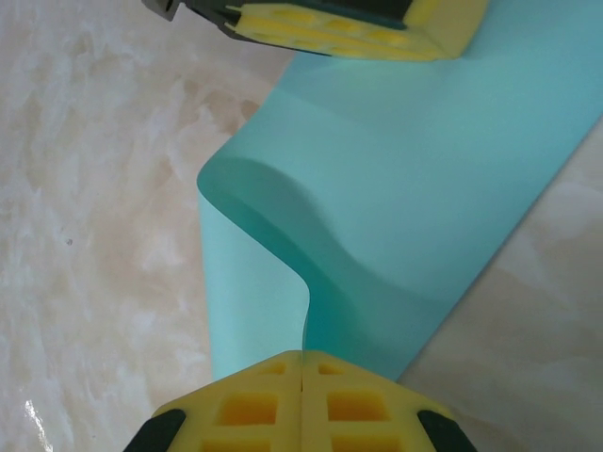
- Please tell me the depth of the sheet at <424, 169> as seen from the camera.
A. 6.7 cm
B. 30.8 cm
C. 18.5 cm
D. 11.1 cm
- D
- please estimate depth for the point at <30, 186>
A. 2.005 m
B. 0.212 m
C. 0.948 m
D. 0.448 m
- B
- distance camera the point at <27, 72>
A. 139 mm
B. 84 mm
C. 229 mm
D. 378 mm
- C
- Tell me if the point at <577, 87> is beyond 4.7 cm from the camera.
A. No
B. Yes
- B
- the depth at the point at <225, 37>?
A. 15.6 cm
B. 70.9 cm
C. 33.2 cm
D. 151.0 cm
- A
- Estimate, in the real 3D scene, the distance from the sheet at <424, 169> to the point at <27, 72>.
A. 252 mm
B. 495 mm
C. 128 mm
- A
